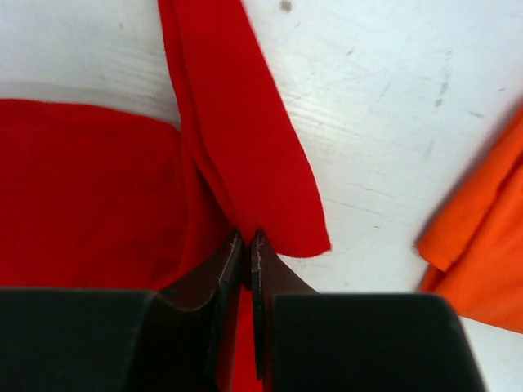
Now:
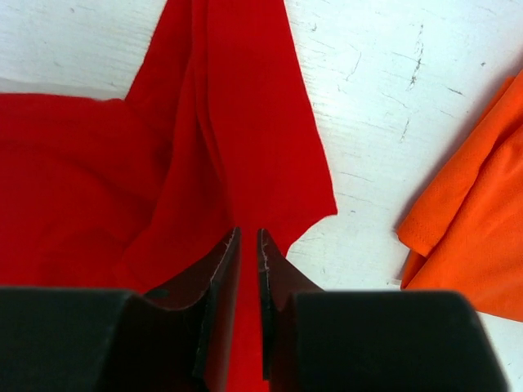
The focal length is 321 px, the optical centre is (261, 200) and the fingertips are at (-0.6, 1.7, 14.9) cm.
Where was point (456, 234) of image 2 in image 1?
[475, 250]
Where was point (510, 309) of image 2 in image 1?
[521, 323]
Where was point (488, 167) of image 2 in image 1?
[507, 187]
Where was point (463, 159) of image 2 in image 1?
[482, 179]
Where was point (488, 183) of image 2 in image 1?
[506, 202]
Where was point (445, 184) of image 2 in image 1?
[465, 202]
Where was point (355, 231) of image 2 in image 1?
[377, 246]
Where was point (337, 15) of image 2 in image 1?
[371, 40]
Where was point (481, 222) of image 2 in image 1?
[500, 239]
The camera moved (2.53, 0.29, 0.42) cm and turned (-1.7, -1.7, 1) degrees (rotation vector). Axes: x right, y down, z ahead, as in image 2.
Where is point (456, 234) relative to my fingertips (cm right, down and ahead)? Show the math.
Match in image 1: (475, 250)
Lens distortion: small
With the camera's turn undone = (475, 250) rotated by (1.7, 1.7, -1) degrees = (489, 237)
Parallax in x = 489 − 456 = 33 px
Pixels from centre = 489 − 261 = 228 px
Depth = (focal length × move right − pixels from centre × move ahead) ÷ parallax = (321 × 2.53 − 228 × 0.42) ÷ 33 = (812.13 − 95.76) ÷ 33 = 716.37 ÷ 33 = 21.7 cm
Right of the camera = (x − centre x) × depth ÷ focal length = (456 − 261) × 21.7 ÷ 321 = 13.2 cm
Down from the camera = (y − centre y) × depth ÷ focal length = (234 − 200) × 21.7 ÷ 321 = 2.3 cm
Offset = (right, down, depth) − fingertips = (13.2, 2.3, 21.7) − (-0.6, 1.7, 14.9) = (13.8, 0.6, 6.8) cm
Would closing now pinch that exact spot? no
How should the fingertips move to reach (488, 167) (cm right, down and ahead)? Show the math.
Match in image 1: (507, 187)
Lens distortion: small
With the camera's turn undone = (507, 187) rotated by (1.7, 1.7, -1) degrees = (523, 173)
Parallax in x = 523 − 488 = 35 px
Pixels from centre = 523 − 261 = 262 px
Depth = (focal length × move right − pixels from centre × move ahead) ÷ parallax = (321 × 2.53 − 262 × 0.42) ÷ 35 = (812.13 − 110.04) ÷ 35 = 702.09 ÷ 35 = 20.1 cm
Right of the camera ≈ 14.4 cm
Down from the camera ≈ -2.1 cm
Offset = (right, down, depth) − fingertips = (14.4, -2.1, 20.1) − (-0.6, 1.7, 14.9) = (15.0, -3.8, 5.2) cm
Would closing now pinch that exact spot? no
